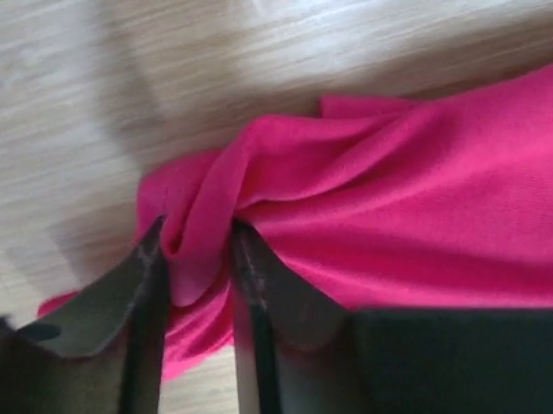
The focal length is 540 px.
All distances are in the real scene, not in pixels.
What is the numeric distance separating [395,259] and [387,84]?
0.154 feet

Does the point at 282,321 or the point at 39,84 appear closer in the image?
the point at 282,321

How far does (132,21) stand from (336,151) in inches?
2.23

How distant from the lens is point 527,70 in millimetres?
136

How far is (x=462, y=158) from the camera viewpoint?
0.423 ft

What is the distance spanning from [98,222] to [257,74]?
65 mm

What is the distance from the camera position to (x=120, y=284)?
0.315 ft

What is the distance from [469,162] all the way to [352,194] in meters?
0.028

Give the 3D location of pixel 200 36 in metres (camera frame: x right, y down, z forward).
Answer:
(-0.017, -0.038, 0.117)

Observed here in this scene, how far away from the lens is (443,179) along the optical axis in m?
0.134

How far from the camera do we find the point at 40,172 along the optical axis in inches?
5.42

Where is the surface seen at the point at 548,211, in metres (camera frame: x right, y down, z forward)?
(0.069, 0.001, 0.147)

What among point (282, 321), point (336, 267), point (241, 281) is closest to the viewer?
point (282, 321)

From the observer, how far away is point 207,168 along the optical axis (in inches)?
5.32

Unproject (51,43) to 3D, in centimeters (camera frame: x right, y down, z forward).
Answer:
(-5.0, -3.6, 11.3)

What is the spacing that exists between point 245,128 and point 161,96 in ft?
0.071

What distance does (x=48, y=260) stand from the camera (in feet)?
0.531

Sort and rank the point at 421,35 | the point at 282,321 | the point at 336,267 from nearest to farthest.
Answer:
the point at 282,321, the point at 421,35, the point at 336,267

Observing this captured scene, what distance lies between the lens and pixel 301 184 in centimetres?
13.2

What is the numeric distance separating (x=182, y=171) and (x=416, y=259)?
0.067m

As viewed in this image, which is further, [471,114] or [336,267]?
[336,267]

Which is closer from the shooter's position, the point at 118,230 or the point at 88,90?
the point at 88,90

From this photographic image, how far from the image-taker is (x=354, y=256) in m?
0.148
